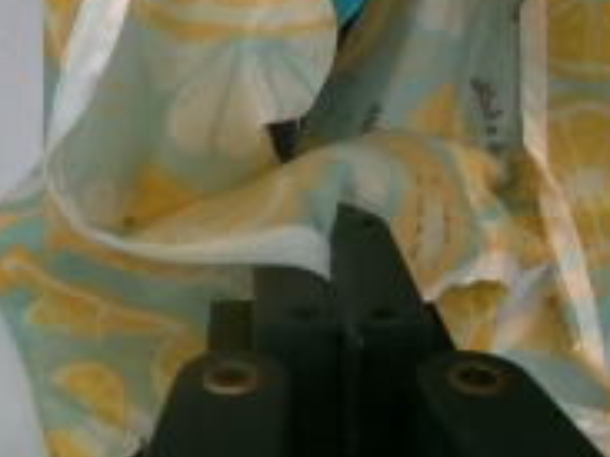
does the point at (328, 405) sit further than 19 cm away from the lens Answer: no
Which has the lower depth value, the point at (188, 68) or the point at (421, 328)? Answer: The point at (421, 328) is closer.
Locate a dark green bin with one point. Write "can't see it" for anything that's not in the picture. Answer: can't see it
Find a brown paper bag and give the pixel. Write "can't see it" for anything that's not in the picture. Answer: can't see it
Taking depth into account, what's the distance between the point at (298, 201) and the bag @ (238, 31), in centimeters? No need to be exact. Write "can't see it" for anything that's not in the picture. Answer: I'd say 3 cm.
